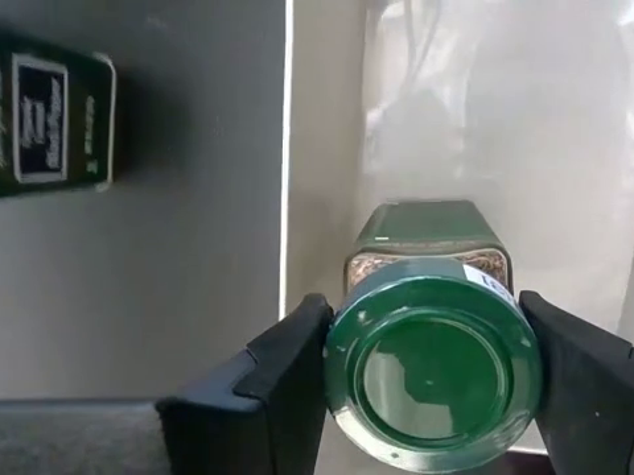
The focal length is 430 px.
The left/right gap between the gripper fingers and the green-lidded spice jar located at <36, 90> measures 13.5 centimeters left.
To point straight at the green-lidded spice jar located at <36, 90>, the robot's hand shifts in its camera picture up.
